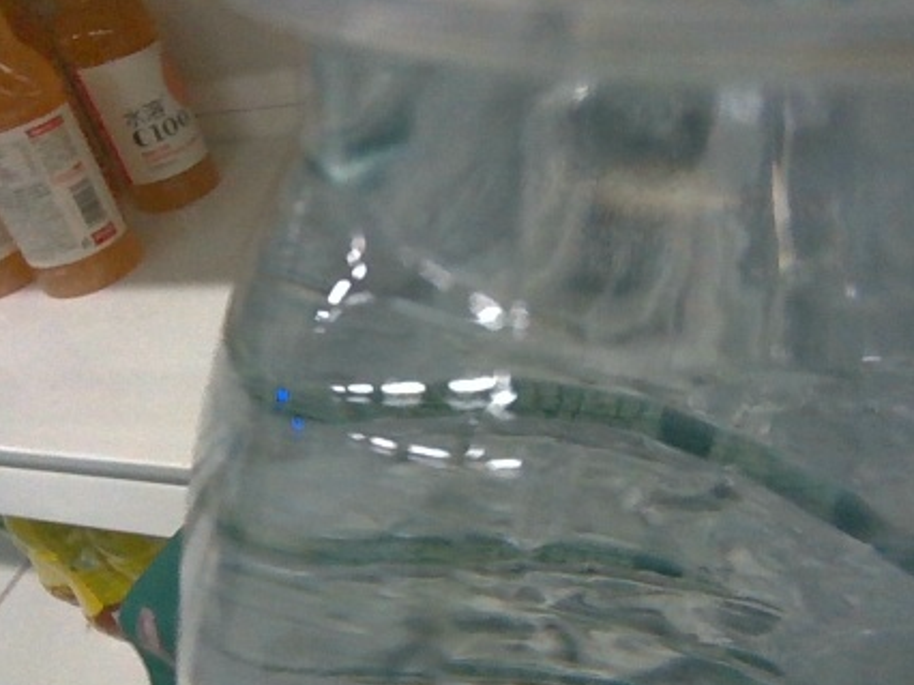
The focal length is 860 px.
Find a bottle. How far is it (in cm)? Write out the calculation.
Pixel: (106, 31)
Edges: (72, 69), (156, 31)
Apparent span = √((156 - 72)² + (69 - 31)²) = 92 px
Physical span ≈ 5.7 cm
Distance = focal length × physical span / apparent span = 860 × 5.7 / 92 = 53.3 cm
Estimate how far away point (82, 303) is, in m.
0.52
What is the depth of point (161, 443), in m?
0.39
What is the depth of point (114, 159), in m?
0.57
